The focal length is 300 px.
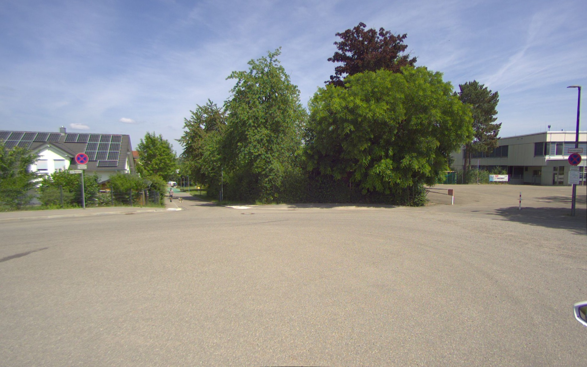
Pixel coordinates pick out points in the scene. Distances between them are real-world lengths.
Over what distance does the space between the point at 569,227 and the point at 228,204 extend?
1989 centimetres

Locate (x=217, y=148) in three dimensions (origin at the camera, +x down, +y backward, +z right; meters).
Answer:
(-3.06, -25.85, -6.68)

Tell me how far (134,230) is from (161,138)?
5326 cm

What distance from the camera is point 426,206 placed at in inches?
746

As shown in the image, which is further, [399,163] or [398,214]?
[399,163]

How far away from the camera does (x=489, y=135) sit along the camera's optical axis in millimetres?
47531

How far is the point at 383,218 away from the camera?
44.6 feet

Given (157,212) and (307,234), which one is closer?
(307,234)

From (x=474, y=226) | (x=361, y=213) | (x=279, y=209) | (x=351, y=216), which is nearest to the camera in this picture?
(x=474, y=226)

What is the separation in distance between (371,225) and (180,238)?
682 cm

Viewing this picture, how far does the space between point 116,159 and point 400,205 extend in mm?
28608

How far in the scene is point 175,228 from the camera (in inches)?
401

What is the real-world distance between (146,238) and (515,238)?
10437mm

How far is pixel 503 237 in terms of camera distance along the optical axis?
8990 mm

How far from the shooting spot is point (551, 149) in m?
47.5

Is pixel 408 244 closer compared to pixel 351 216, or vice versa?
pixel 408 244

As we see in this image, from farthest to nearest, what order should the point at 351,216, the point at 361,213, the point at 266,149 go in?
the point at 266,149 > the point at 361,213 > the point at 351,216

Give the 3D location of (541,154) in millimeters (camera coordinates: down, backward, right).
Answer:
(-4785, -47656, 38990)

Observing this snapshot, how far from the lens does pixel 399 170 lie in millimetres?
19923

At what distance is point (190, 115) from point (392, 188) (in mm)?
40001

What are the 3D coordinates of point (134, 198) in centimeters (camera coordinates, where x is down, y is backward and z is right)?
(81, -1990, -1065)

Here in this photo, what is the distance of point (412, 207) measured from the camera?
18.7 m

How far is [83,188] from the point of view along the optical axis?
1741cm
